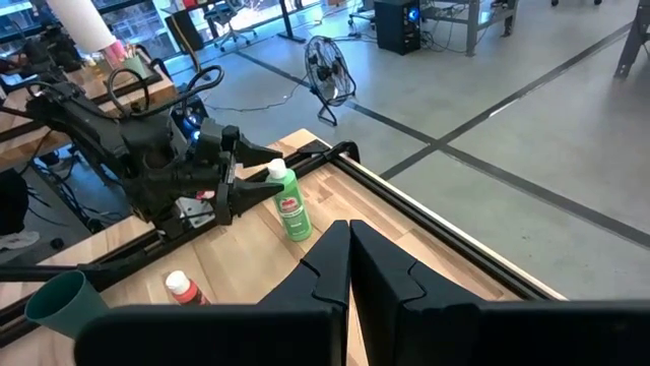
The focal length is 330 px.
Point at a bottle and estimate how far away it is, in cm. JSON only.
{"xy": [289, 203], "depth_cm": 55.2}
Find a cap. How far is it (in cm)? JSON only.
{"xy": [177, 283], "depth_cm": 46.7}
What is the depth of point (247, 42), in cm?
498.0
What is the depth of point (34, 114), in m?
0.567
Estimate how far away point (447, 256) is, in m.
0.525
